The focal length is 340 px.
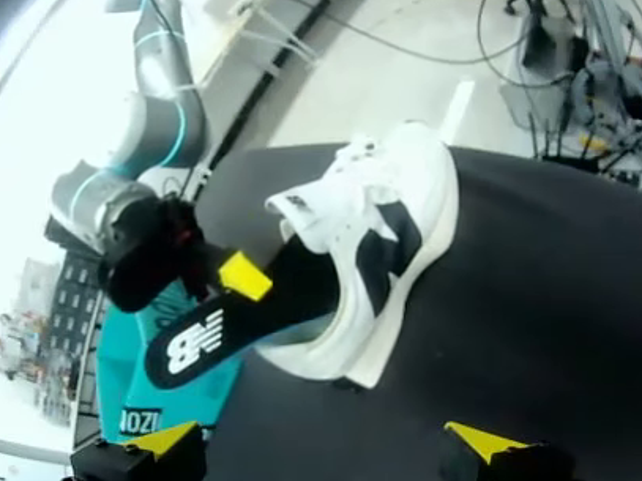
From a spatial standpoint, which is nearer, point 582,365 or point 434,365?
point 582,365

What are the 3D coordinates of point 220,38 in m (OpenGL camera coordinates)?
(-0.929, 1.961, -2.646)

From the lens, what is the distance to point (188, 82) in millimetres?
410

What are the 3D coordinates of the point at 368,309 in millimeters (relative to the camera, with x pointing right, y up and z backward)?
(40, -57, -272)

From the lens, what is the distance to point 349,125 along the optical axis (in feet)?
6.309

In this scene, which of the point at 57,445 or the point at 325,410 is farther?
the point at 57,445

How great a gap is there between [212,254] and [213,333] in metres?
0.071

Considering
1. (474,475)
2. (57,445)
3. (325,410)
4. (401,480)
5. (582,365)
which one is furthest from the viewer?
(57,445)

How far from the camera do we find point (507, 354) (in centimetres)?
22.9

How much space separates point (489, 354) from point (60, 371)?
11.336 feet

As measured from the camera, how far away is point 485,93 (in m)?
1.300

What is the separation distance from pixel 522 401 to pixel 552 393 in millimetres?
26

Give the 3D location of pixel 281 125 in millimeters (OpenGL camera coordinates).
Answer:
(-315, 946, -2594)

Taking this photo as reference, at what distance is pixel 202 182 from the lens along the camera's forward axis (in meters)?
3.050

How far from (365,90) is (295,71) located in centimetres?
126.3

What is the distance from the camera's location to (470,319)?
264 mm

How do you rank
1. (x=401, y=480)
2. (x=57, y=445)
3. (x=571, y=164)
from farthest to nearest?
(x=57, y=445), (x=571, y=164), (x=401, y=480)

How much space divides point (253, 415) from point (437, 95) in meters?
1.632

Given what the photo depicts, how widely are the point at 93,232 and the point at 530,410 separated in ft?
1.490

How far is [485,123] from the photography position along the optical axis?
1.243 meters

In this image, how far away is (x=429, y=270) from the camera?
314 millimetres

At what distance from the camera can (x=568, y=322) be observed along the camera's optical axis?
0.202 metres

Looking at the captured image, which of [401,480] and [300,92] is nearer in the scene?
[401,480]
